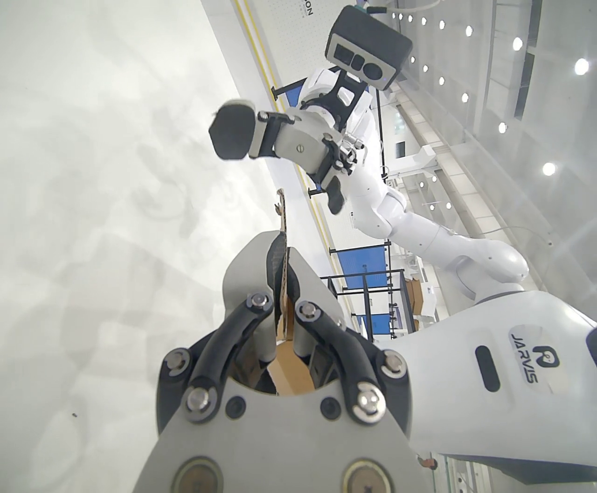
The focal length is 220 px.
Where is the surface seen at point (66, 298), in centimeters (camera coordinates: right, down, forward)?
(-17.9, 3.9, 17.2)

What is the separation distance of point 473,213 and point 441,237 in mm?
5399

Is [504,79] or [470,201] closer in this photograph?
[504,79]

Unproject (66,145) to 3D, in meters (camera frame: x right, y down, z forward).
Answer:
(-0.193, -0.093, 0.182)

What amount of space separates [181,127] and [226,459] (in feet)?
1.27

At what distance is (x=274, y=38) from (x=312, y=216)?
2.28m

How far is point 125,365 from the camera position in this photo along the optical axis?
210mm

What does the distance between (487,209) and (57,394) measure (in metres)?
6.21

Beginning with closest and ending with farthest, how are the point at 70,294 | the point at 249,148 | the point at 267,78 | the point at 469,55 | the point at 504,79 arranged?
the point at 70,294 → the point at 249,148 → the point at 267,78 → the point at 504,79 → the point at 469,55

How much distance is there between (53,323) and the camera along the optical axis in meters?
0.16

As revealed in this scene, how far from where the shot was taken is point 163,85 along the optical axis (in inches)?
11.74

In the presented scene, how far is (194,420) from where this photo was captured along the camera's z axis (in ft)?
0.17

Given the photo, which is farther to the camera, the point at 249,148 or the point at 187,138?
the point at 187,138

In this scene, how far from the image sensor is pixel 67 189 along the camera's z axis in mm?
182

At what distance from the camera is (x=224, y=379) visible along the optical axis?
6.4 cm

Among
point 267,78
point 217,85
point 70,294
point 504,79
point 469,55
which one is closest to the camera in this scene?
point 70,294

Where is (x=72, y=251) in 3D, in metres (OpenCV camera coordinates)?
(-0.182, 0.001, 0.181)

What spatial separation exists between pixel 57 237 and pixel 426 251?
2.078ft

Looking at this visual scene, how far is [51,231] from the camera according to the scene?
0.548 feet

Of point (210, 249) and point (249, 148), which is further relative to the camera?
point (210, 249)

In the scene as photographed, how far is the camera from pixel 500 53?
10.678 ft

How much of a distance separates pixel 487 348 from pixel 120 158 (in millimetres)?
574

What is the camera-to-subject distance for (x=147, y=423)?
8.61 inches
